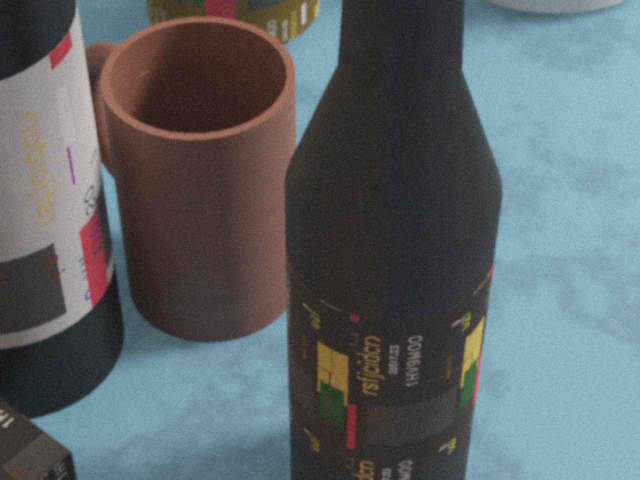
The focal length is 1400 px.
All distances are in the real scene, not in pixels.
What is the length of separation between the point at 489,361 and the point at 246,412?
0.092 m

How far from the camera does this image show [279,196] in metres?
0.492

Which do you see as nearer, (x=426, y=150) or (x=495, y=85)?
(x=426, y=150)

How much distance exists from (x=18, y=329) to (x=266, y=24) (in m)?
0.220

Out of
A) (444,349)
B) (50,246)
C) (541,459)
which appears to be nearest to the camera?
(444,349)

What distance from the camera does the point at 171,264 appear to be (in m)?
0.499

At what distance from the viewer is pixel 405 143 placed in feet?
1.150

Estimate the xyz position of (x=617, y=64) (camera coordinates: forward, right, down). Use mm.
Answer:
(643, 136, -80)

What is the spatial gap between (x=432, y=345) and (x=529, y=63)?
0.927 feet

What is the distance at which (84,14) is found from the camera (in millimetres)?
669

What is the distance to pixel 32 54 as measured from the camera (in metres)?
0.400

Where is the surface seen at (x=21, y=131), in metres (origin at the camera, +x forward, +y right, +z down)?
(0.413, -0.088, -0.032)

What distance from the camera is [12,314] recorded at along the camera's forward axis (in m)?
0.461

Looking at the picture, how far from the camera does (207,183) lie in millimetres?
468

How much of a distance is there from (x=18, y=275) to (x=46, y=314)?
0.075 ft

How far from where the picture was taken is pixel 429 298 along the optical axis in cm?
37.7

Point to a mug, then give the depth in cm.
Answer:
(201, 183), 46.8 cm

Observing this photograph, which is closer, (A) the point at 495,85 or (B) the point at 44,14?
(B) the point at 44,14
